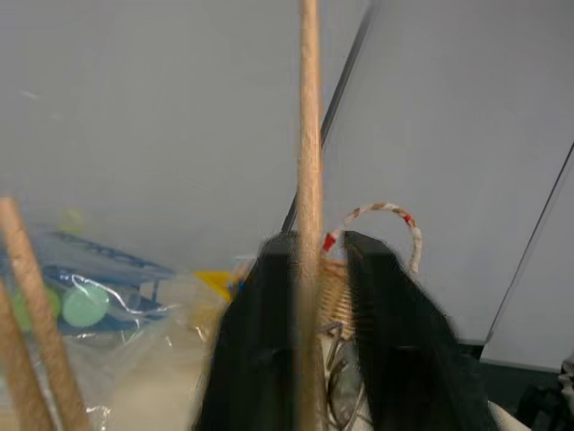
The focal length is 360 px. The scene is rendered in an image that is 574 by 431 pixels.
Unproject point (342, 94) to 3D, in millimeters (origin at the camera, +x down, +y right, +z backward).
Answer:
(-291, 133, -856)

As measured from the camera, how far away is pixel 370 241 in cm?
8.6

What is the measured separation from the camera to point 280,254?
8.2cm

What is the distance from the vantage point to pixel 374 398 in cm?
6.7

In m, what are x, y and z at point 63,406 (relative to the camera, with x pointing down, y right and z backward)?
(0.062, -0.072, -0.112)

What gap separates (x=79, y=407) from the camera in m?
0.114

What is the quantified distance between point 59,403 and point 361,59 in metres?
0.889

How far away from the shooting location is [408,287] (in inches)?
2.83

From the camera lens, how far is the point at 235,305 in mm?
68

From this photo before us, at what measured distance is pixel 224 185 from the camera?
799 mm

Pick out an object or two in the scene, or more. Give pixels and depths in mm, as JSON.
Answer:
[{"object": "upright stick", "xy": [308, 135], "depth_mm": 96}]

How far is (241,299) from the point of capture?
0.227 ft
